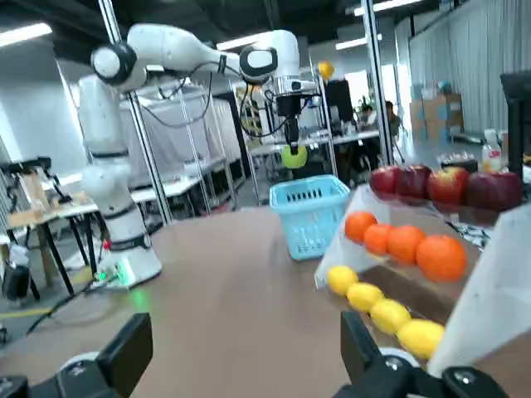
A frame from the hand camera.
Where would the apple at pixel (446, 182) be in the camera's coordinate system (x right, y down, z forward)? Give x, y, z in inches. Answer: 12.2, -1.2, 21.6
